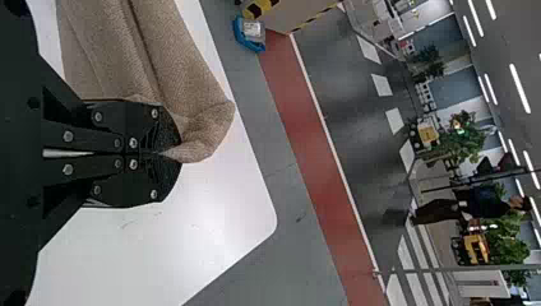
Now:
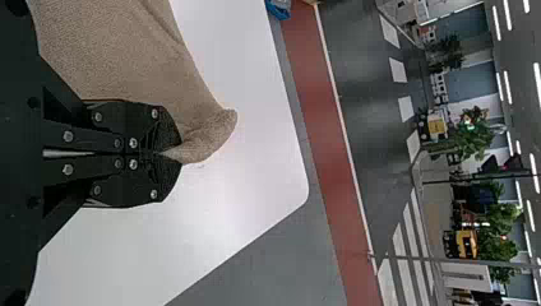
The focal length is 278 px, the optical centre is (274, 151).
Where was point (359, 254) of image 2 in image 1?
[363, 273]
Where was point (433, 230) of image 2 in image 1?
[439, 238]
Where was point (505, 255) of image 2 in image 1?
[518, 256]
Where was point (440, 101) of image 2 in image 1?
[429, 109]
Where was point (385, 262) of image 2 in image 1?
[393, 277]
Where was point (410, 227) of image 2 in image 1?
[415, 239]
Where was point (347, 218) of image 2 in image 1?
[347, 237]
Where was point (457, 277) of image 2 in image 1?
[472, 285]
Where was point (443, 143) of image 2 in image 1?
[436, 149]
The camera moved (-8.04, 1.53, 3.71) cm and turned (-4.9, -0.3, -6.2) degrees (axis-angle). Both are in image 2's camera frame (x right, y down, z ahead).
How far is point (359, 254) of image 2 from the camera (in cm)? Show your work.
In image 1: (363, 273)
Lens distortion: small
Corrected for the turn = (363, 273) rotated by (4.9, 0.3, 6.2) degrees = (350, 254)
Shift in x = 350 - 359 = -9 px, too small to triangulate
Depth ≈ 291.1 cm
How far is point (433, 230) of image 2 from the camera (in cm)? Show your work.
In image 1: (439, 238)
Lens distortion: small
Corrected for the turn = (439, 238) rotated by (4.9, 0.3, 6.2) degrees = (428, 230)
Shift in x = 428 - 433 = -5 px, too small to triangulate
Depth ≈ 692.8 cm
